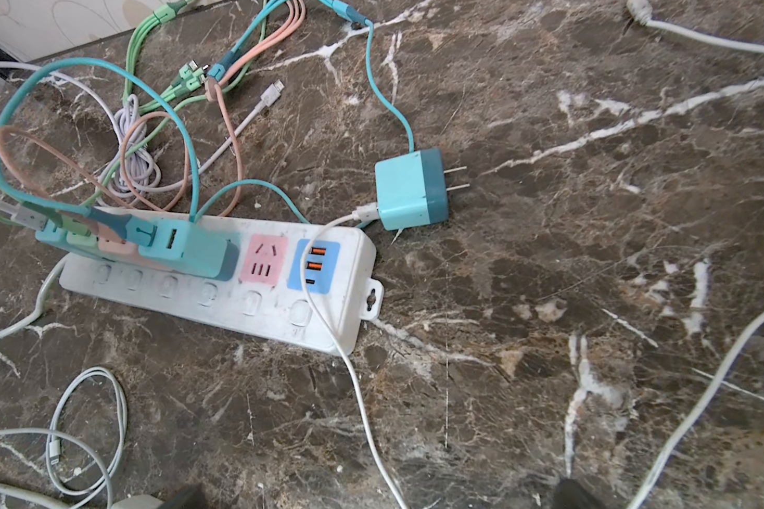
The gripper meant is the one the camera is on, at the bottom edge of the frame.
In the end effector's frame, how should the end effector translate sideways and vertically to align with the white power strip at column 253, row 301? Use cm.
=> 8.4 left, then 2.2 down
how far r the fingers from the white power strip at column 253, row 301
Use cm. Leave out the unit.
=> 17.7
